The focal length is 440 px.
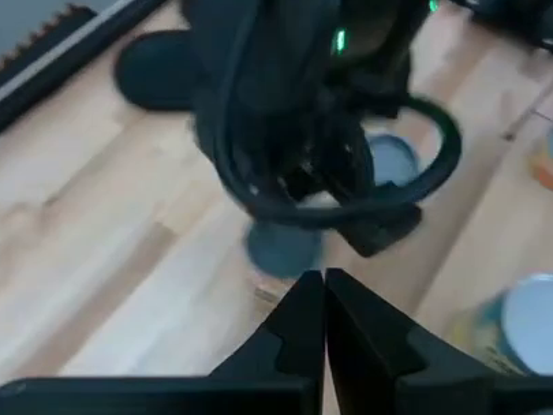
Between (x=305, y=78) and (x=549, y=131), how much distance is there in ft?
1.11

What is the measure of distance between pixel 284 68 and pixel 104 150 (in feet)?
1.14

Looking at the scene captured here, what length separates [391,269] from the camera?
0.43 meters

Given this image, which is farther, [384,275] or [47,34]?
[47,34]

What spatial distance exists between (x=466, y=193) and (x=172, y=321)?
1.067 ft

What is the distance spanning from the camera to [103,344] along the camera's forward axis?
385 mm

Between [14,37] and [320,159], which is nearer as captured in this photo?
[320,159]

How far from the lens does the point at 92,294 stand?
15.89 inches

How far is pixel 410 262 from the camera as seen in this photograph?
1.415ft

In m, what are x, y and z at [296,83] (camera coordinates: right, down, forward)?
(0.008, -0.049, 0.177)

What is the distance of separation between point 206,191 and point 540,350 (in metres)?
0.32

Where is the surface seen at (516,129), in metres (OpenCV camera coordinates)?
(0.278, -0.091, 0.507)

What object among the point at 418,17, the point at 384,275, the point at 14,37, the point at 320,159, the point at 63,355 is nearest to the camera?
the point at 418,17

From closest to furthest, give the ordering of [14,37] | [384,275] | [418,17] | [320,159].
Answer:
[418,17] < [320,159] < [384,275] < [14,37]

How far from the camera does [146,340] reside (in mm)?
388

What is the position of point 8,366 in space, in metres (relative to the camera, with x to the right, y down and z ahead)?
(-0.227, 0.135, 0.374)

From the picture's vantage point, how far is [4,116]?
46.7cm

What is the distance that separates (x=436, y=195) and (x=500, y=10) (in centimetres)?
28.2

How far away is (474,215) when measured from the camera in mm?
406

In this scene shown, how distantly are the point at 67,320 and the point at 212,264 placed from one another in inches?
5.37

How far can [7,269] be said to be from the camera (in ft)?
1.34

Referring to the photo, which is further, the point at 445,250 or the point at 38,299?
the point at 445,250

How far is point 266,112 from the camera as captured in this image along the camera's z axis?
0.659ft
